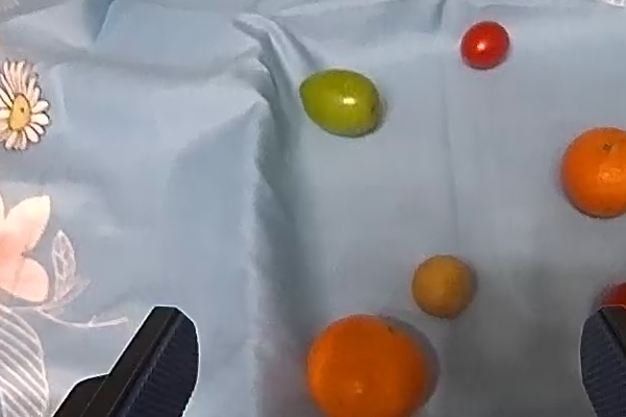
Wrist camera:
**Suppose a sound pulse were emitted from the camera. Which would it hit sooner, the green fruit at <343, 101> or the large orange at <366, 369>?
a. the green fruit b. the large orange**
b.

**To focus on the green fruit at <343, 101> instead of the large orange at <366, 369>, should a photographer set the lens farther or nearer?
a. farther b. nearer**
a.

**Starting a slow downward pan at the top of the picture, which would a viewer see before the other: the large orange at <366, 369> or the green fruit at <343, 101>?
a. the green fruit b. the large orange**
a.

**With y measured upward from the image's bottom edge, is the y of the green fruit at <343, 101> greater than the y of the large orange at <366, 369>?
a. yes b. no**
a.

